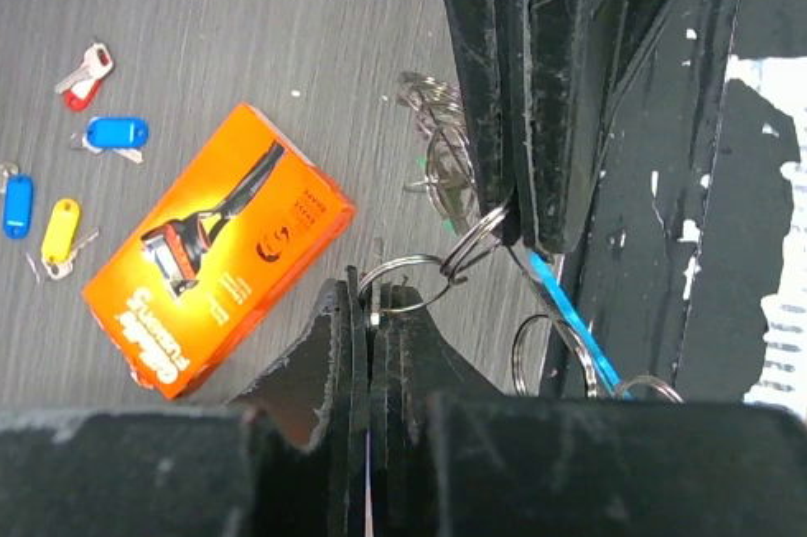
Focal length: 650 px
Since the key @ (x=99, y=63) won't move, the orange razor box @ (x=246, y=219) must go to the left in the image to meet it.
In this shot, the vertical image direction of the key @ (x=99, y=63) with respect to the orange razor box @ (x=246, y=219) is up.
